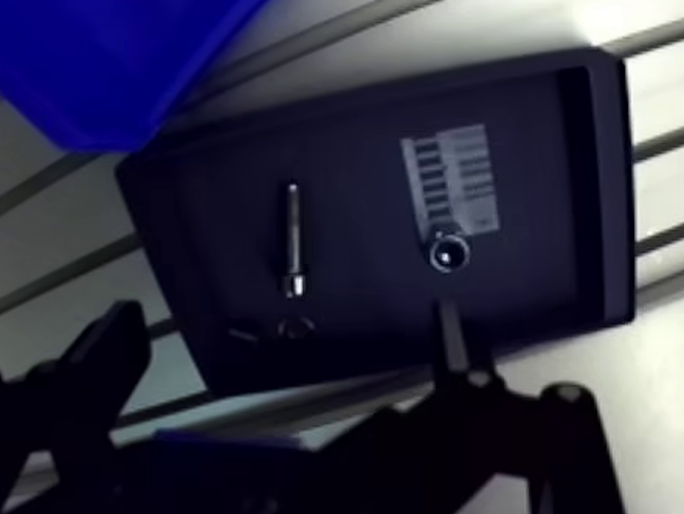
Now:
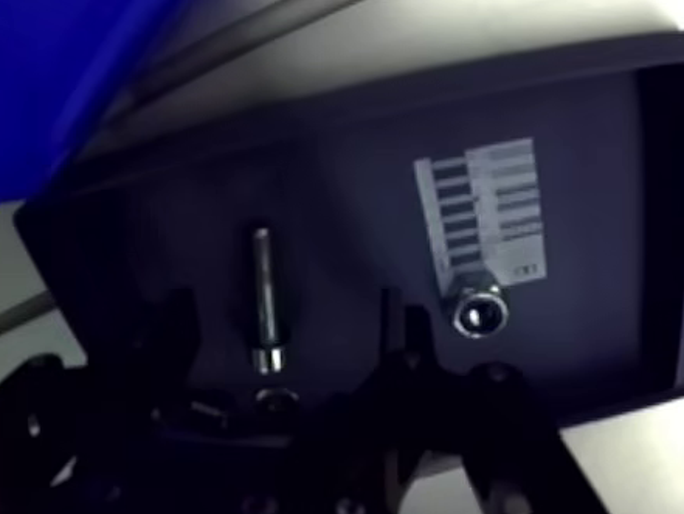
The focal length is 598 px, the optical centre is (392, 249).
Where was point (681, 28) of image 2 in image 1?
[594, 44]
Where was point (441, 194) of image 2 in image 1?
[420, 164]
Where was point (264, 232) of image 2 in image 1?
[294, 187]
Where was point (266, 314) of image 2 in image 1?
[293, 249]
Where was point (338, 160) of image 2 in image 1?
[349, 138]
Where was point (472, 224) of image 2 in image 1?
[443, 186]
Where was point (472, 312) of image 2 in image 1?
[444, 254]
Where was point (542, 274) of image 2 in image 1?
[496, 226]
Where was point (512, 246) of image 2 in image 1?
[473, 203]
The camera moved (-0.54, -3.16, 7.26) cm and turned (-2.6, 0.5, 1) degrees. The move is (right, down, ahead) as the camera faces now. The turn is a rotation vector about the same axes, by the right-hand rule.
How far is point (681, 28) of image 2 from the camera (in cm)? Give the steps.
In image 1: (594, 44)
Lens distortion: too large to triangulate
Estimated depth ≈ 15.8 cm
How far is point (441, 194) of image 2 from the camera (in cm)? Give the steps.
In image 1: (420, 164)
Lens distortion: small
With the camera's turn undone = (420, 164) rotated by (2.6, -0.5, -1) degrees = (413, 136)
Disparity in y = 136 - 194 = -58 px
Pixels from centre = 136 - 249 = -113 px
Depth = (focal length · move down - pixels from centre · move ahead) / disparity = (598 · (-3.16) - (-113) · 7.26) / (-58) = (-1889.68 - (-820.38)) / (-58) = -1069.3 / (-58) = 18.4 cm
